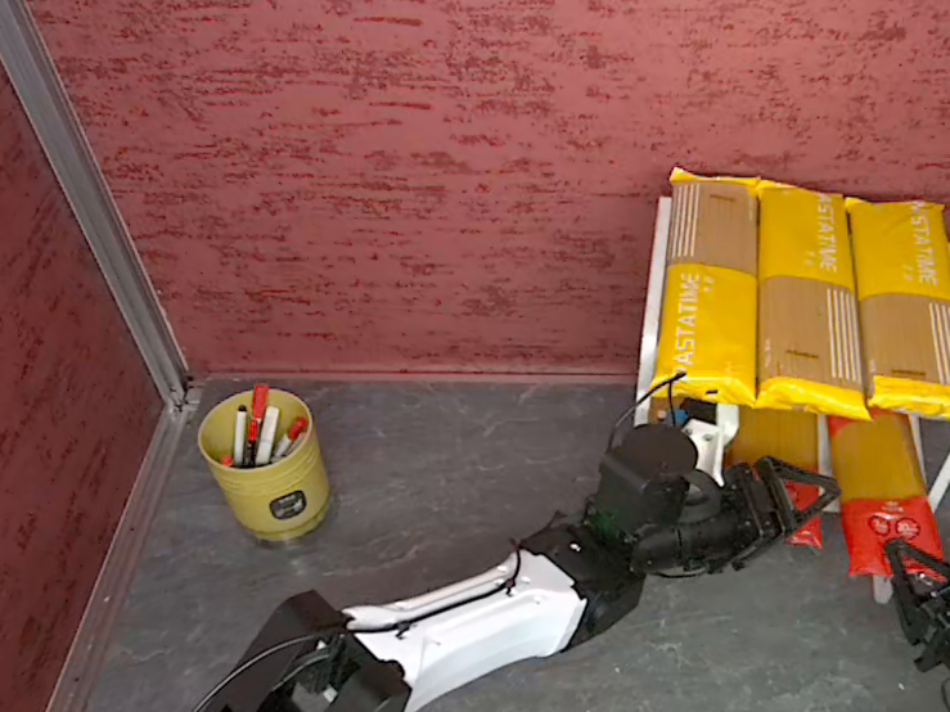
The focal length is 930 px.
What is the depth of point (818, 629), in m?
1.011
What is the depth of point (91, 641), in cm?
104.0
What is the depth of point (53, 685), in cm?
100.6
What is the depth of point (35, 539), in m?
0.959
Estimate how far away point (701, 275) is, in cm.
81.8
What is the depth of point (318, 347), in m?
1.234
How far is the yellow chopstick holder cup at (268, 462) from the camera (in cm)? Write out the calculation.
Endpoints: (236, 393), (301, 532)
Physical size ≈ 16.7 cm
Size in pixels = √((301 − 236)² + (532 − 393)²) = 153 px
Depth = focal length × physical size / size in pixels = 930 × 16.7 / 153 = 101.5 cm
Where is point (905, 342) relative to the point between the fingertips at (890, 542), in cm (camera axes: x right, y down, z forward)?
-0.8, -17.2, -6.1
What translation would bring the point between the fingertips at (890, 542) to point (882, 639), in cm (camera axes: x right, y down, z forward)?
4.4, 11.6, 15.7
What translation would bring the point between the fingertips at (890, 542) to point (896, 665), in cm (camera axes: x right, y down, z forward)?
5.3, 13.9, 13.8
